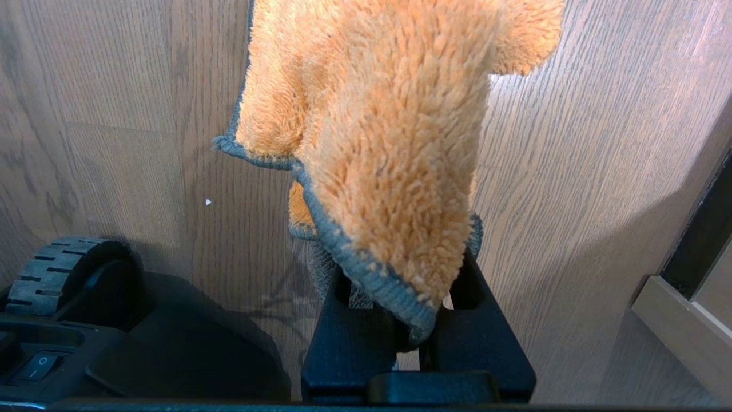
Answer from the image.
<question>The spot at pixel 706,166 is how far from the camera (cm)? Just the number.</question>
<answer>41.8</answer>
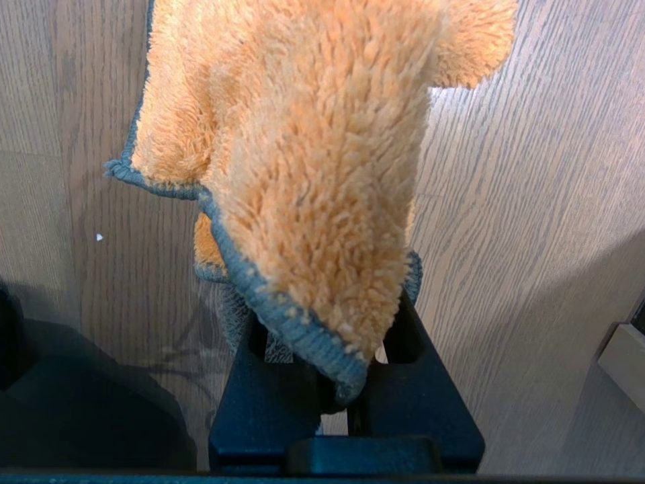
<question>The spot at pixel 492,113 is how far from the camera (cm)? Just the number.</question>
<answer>41.9</answer>
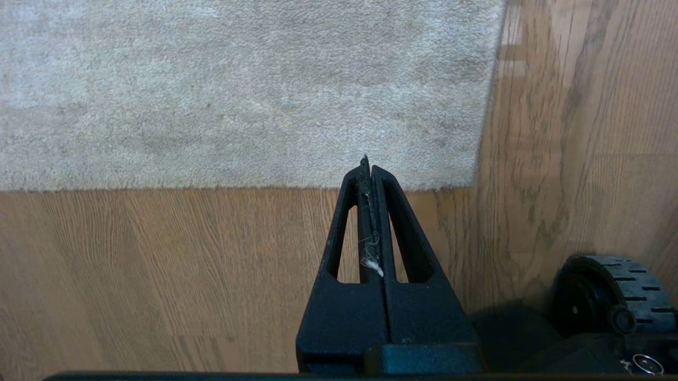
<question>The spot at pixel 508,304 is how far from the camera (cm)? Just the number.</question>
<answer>55.5</answer>
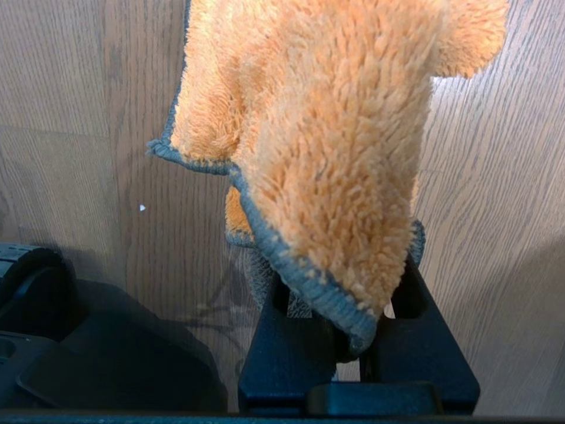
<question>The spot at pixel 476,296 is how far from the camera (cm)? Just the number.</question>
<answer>49.6</answer>
